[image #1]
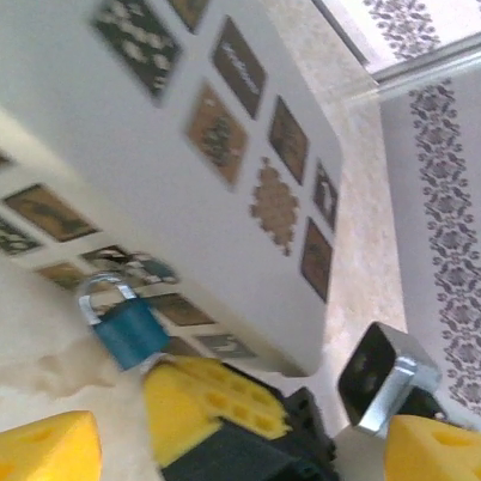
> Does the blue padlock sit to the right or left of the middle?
left
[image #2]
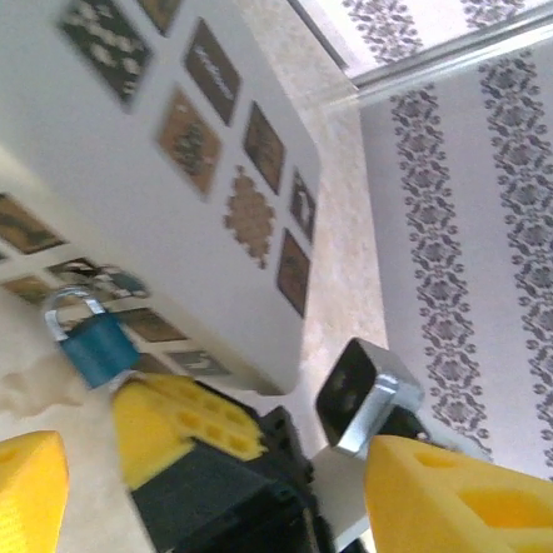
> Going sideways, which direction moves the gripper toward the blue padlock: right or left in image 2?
left
